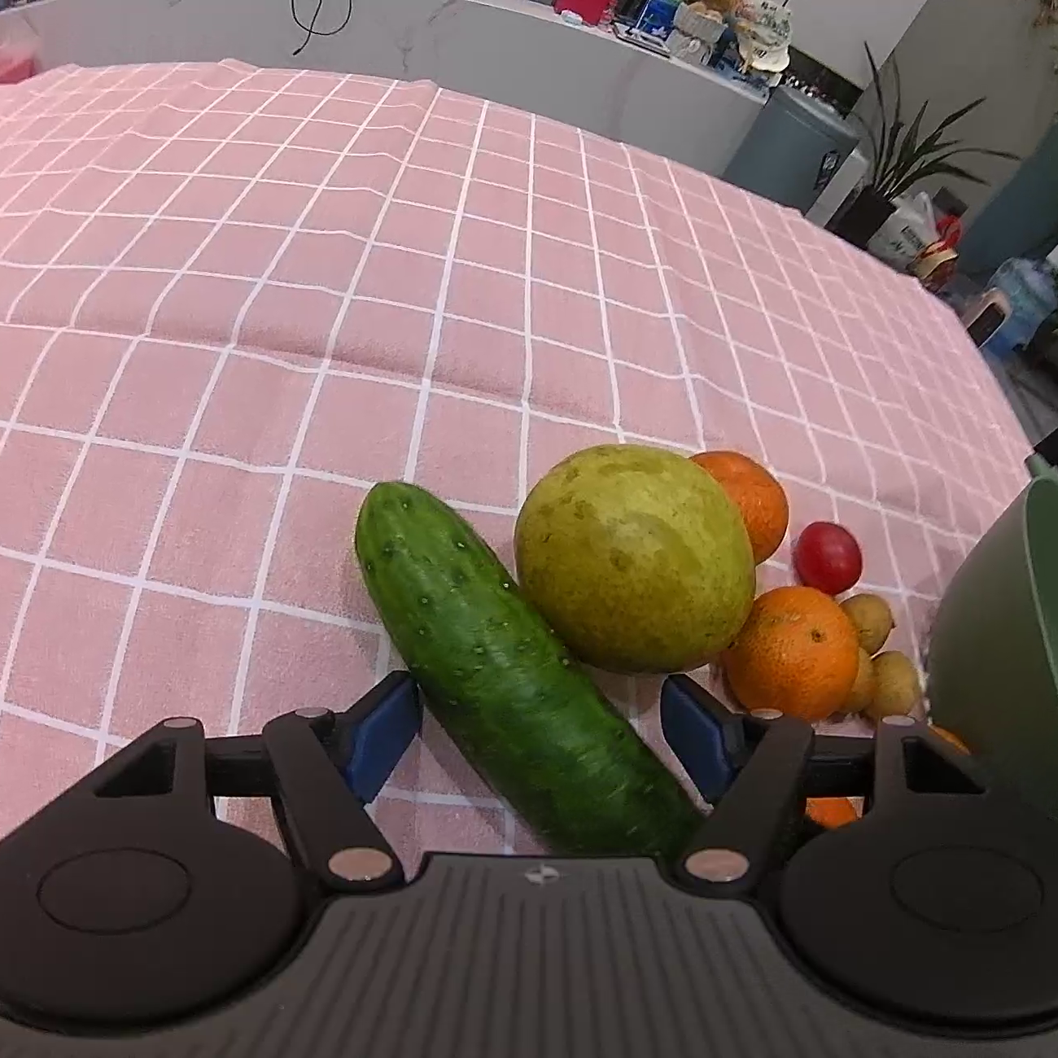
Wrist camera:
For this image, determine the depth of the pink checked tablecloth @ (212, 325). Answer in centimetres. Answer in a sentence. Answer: Relative to the camera, the pink checked tablecloth @ (212, 325) sits at a depth of 20.4 centimetres.
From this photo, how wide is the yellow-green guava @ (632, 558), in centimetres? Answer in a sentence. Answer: The yellow-green guava @ (632, 558) is roughly 6.8 centimetres across.
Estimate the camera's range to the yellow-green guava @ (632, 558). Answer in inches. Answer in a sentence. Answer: The camera sees the yellow-green guava @ (632, 558) at a depth of 5.8 inches.
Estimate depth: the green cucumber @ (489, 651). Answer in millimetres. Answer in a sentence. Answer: The camera is separated from the green cucumber @ (489, 651) by 144 millimetres.
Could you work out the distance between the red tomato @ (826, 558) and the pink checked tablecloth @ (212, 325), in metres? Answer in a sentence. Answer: The distance from the red tomato @ (826, 558) to the pink checked tablecloth @ (212, 325) is 0.264 metres.
